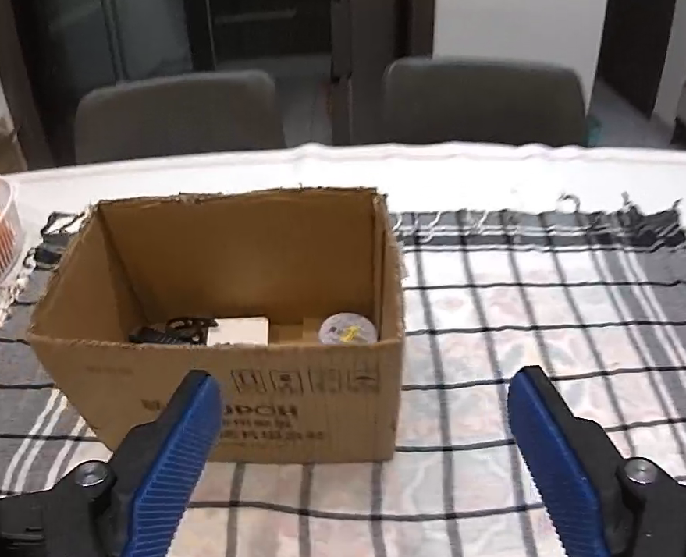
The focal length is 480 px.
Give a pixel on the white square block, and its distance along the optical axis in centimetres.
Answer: (243, 329), 41 centimeters
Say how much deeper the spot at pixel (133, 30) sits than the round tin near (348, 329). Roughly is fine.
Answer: 99 centimeters.
